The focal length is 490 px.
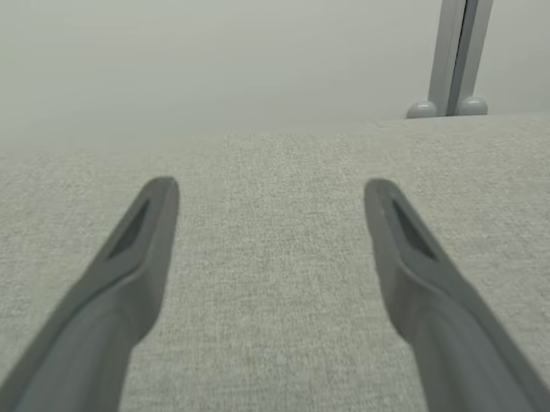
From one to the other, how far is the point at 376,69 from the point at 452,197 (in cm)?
40.6

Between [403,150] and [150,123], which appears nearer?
[403,150]

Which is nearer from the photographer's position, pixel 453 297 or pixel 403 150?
pixel 453 297

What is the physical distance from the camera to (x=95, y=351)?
70 millimetres

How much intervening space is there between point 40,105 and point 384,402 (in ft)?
2.00

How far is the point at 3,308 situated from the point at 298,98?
0.49m

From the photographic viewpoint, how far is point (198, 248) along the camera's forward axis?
230 mm

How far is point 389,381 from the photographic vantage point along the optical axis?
168mm

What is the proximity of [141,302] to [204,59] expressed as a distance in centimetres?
55.9

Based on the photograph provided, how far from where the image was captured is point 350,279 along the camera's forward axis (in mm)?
207

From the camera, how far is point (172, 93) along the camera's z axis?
624 mm

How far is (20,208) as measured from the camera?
0.27m

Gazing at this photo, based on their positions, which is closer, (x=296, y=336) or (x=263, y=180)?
(x=296, y=336)

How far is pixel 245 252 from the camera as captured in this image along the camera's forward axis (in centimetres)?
22.6

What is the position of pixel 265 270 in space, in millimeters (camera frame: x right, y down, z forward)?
(-4, 27, 215)

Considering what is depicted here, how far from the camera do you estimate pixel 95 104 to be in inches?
24.80

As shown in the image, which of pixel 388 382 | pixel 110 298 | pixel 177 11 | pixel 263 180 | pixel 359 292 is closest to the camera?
pixel 110 298

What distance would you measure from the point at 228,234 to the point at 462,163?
14.3 centimetres

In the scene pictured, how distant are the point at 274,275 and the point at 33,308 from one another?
0.325ft

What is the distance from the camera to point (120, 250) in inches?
3.30

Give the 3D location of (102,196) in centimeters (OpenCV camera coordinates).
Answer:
(-9.6, -0.6, 27.4)

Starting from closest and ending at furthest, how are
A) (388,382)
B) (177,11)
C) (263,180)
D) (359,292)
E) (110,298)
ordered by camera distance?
(110,298) < (388,382) < (359,292) < (263,180) < (177,11)

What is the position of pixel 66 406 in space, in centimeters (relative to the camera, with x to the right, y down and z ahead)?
(-2.6, 2.5, 6.4)
